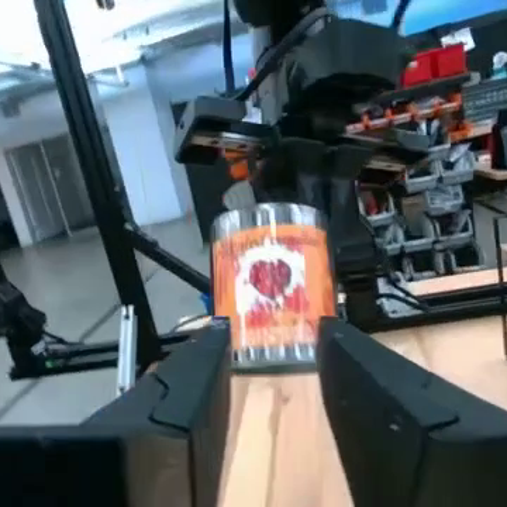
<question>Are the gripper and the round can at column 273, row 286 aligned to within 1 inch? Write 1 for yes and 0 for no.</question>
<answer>0</answer>
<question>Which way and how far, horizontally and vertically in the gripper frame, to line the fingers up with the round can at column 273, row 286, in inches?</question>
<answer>right 0.5 inches, down 1.7 inches</answer>
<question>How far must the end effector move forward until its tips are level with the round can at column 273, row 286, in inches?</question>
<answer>5.0 inches</answer>
